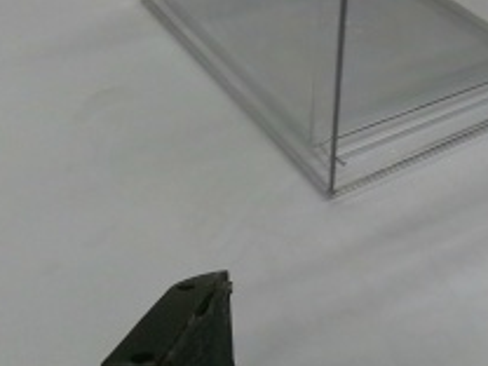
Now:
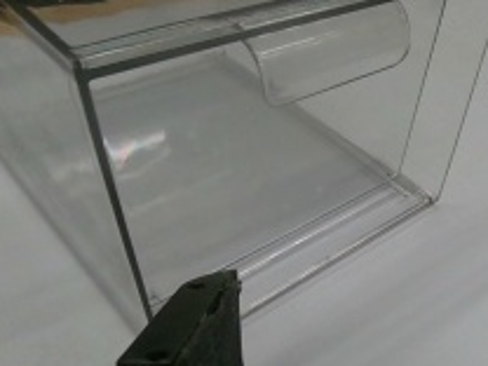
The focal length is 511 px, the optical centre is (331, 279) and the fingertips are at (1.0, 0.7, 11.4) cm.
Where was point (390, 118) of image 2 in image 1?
out of view
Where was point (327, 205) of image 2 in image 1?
[468, 82]
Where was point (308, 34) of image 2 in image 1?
out of view
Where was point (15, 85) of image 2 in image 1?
out of view
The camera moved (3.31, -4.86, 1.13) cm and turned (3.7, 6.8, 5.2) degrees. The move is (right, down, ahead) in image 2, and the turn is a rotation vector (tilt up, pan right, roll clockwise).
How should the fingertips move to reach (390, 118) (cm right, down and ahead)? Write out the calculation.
Same point in image 1: out of view, so can't triangulate
Depth by eye ~ 22.1 cm
Right of the camera = (x - centre x) * depth / focal length = (390 - 331) * 22.1 / 511 = 2.6 cm
Down from the camera = (y - centre y) * depth / focal length = (118 - 279) * 22.1 / 511 = -7.0 cm
From the fingertips = (right, down, depth) - fingertips = (2.6, -7.0, 22.1) - (1.0, 0.7, 11.4) = (1.6, -7.7, 10.7) cm
Is that point where the fingertips would close? no
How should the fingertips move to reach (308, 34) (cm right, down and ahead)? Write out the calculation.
Same point in image 1: out of view, so can't triangulate
Depth by eye ~ 13.8 cm
Right of the camera = (x - centre x) * depth / focal length = (308 - 331) * 13.8 / 511 = -0.6 cm
Down from the camera = (y - centre y) * depth / focal length = (34 - 279) * 13.8 / 511 = -6.6 cm
From the fingertips = (right, down, depth) - fingertips = (-0.6, -6.6, 13.8) - (1.0, 0.7, 11.4) = (-1.6, -7.3, 2.4) cm
Is that point where the fingertips would close? no
